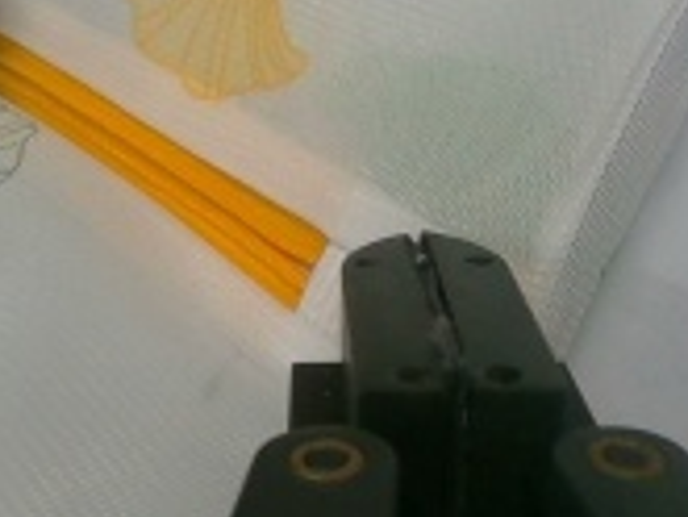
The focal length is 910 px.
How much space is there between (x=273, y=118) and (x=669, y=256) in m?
0.058

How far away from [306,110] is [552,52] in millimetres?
34

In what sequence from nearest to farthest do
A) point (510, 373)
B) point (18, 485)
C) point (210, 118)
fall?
point (510, 373) → point (18, 485) → point (210, 118)

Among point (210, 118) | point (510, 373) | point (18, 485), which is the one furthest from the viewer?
point (210, 118)

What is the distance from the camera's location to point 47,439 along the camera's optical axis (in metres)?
0.111

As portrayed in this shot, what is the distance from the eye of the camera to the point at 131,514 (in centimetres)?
10.2

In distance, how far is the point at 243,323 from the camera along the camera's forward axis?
106 mm

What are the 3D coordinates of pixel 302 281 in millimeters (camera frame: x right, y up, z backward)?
(-5, -3, -104)

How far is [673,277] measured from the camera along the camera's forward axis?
104 mm

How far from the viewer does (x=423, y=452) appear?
7.3 cm

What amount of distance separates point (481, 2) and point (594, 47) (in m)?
0.018

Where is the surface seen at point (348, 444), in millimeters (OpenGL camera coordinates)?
(0, -14, -68)

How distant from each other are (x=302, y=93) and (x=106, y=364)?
0.154 feet

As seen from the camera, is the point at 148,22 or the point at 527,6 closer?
the point at 527,6

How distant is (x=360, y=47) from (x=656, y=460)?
3.20 inches

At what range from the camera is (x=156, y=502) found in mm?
101

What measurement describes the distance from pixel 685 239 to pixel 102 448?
72 mm

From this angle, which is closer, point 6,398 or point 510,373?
point 510,373

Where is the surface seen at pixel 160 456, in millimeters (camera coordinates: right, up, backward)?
(-21, -23, -103)

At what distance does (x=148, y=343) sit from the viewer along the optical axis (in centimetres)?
11.2

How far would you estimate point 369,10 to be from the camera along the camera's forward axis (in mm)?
133

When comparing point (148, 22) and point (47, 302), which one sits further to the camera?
point (148, 22)

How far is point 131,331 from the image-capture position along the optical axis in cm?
11.3
